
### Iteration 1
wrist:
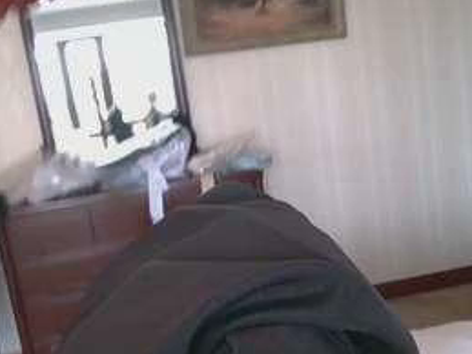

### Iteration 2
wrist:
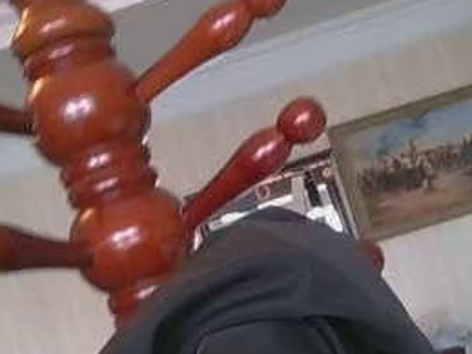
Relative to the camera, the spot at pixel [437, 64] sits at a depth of 11.9 ft.
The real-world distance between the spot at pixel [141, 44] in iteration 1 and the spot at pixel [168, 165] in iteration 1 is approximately 2.2 ft.
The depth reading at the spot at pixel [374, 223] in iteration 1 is 12.5 ft.
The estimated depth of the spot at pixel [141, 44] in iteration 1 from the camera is 11.3 ft.
